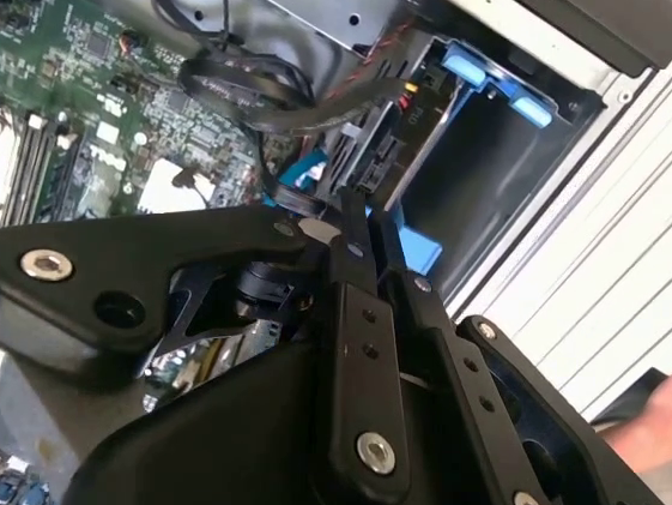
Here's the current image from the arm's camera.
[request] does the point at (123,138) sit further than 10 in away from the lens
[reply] Yes
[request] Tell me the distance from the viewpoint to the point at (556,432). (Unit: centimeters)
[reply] 9.5 cm
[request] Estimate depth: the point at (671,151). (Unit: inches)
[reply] 13.2 in
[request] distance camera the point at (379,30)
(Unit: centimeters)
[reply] 22.5 cm
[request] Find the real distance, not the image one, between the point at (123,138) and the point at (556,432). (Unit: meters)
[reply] 0.333 m
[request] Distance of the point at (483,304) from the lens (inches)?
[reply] 16.1 in
